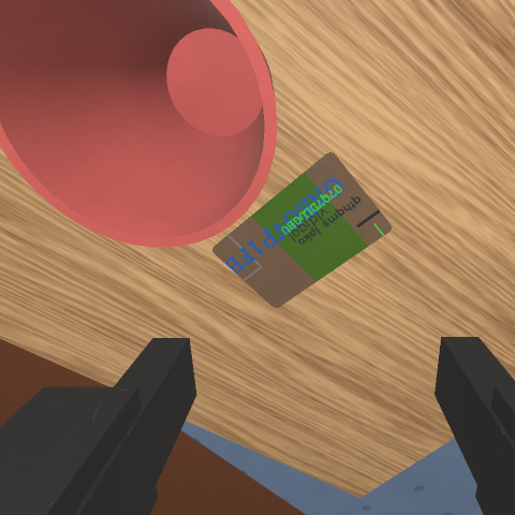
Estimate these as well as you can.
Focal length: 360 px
Would the card remain out ahead of the end effector after it moves 5 inches forward? Answer yes or no. No.
In 3D, how far are the fingertips from the cup? About 4.4 inches.
does the gripper need to shift left to line up with the point at [227, 353]
Answer yes or no. Yes.
From the jaws, how far left or right is the card? Left 0.2 inches.
How far forward, along the gripper's axis, is the point at [227, 353] from the tips of the jaws? About 4.3 inches.
